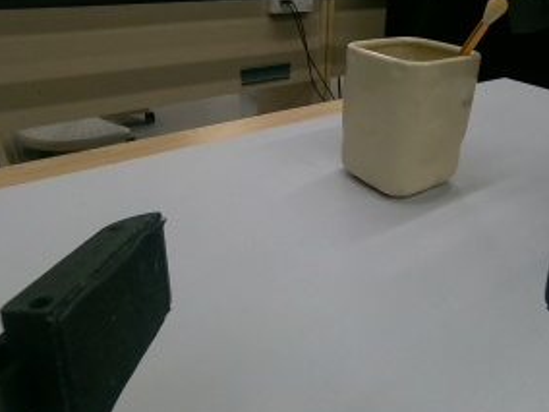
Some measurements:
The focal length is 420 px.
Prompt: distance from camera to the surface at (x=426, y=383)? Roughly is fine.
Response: Looks like 189 mm.

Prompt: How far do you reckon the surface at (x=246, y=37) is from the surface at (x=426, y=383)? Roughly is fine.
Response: Somewhere around 1459 mm.

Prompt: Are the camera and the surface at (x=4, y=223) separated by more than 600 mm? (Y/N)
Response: N.

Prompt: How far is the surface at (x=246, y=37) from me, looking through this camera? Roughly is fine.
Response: Around 1475 mm.

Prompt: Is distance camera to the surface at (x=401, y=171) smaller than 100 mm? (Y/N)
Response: N.

